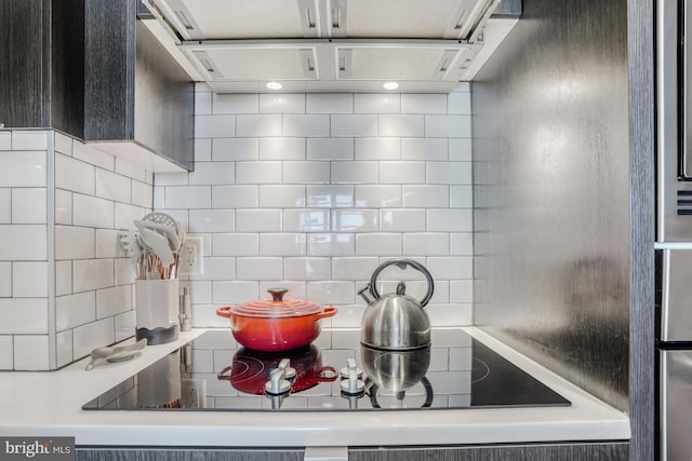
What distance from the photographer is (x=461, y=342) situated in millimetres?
1275

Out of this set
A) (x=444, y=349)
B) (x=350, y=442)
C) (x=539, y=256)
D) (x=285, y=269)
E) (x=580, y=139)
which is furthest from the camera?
(x=285, y=269)

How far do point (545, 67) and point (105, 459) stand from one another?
1189 millimetres

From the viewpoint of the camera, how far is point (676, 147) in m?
0.72

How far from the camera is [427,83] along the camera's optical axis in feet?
4.57

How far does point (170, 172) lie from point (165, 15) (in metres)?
0.60

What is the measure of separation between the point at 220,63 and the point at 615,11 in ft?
3.18

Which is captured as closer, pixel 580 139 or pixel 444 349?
pixel 580 139

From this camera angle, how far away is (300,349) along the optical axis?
121 cm

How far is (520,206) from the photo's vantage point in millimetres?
1113

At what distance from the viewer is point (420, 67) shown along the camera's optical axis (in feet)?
4.11

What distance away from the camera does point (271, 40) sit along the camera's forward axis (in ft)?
3.59

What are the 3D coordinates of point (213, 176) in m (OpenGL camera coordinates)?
(-0.47, 0.19, -1.48)

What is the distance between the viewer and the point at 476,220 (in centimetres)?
147

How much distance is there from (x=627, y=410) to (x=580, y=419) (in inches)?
3.4

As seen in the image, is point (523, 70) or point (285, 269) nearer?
point (523, 70)

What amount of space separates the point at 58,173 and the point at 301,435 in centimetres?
82

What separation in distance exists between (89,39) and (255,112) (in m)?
0.55

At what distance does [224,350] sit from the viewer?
122 cm

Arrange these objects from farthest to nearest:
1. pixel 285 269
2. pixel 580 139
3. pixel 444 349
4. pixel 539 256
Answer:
pixel 285 269, pixel 444 349, pixel 539 256, pixel 580 139

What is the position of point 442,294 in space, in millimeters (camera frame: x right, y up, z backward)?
(344, -226, -1494)

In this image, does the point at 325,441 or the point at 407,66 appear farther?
the point at 407,66

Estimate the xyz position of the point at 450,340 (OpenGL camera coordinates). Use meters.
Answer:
(0.32, -0.34, -1.30)
